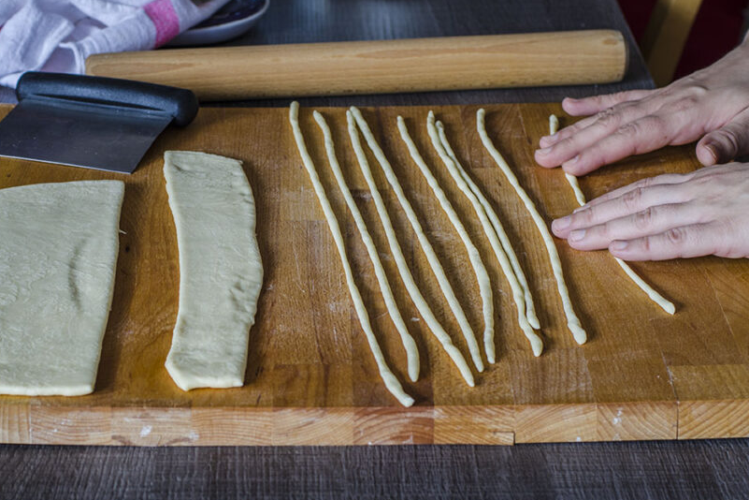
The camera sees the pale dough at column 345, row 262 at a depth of 80.7 cm.
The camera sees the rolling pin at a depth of 97.4 cm.
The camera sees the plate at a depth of 106.9 cm.
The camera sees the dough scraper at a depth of 92.5 cm.
